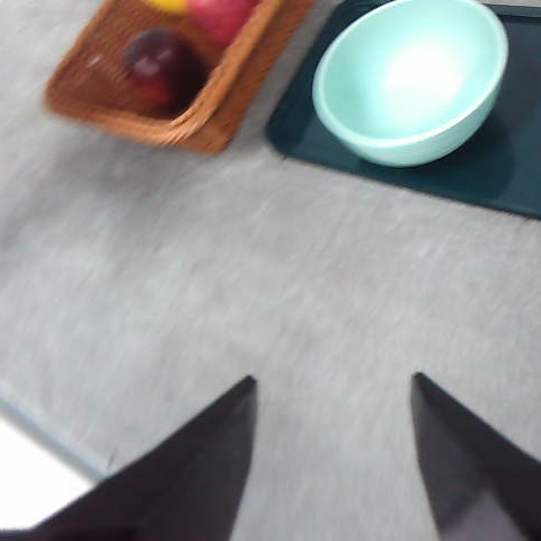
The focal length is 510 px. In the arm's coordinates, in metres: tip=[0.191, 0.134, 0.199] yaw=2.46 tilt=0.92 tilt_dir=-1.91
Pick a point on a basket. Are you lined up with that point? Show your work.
Basket: pixel (215, 113)
Spot straight below the gripper: (464, 468)
Gap right in the image ≈ -0.151 m
Gap up in the image ≈ 0.252 m
Image right, in the arm's axes = (cos(yaw), sin(yaw)) = (cos(2.46), sin(2.46)) = (-0.777, 0.630)
Image up, in the arm's axes = (-sin(yaw), cos(yaw)) = (-0.630, -0.777)
Move = gap right × image right + gap up × image up = -0.151 × (-0.777, 0.630) + 0.252 × (-0.630, -0.777) = (-0.041, -0.291) m
Goal = tip + move = (0.191, 0.134) + (-0.041, -0.291) = (0.150, -0.157) m
Distance to move = √((-0.041)² + (-0.291)²) = 0.294 m
Lined up (within 0.02 m)? 0.294 ≥ 0.02, so no
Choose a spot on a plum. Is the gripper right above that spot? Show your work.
Plum: pixel (162, 62)
Spot straight below the gripper: (464, 468)
Gap right in the image ≈ -0.198 m
Gap up in the image ≈ 0.311 m
Image right, in the arm's axes = (cos(yaw), sin(yaw)) = (cos(2.46), sin(2.46)) = (-0.777, 0.630)
Image up, in the arm's axes = (-sin(yaw), cos(yaw)) = (-0.630, -0.777)
Move = gap right × image right + gap up × image up = -0.198 × (-0.777, 0.630) + 0.311 × (-0.630, -0.777) = (-0.042, -0.366) m
Goal = tip + move = (0.191, 0.134) + (-0.042, -0.366) = (0.149, -0.232) m
Distance to move = √((-0.042)² + (-0.366)²) = 0.368 m
Lined up (within 0.02 m)? 0.368 ≥ 0.02, so no
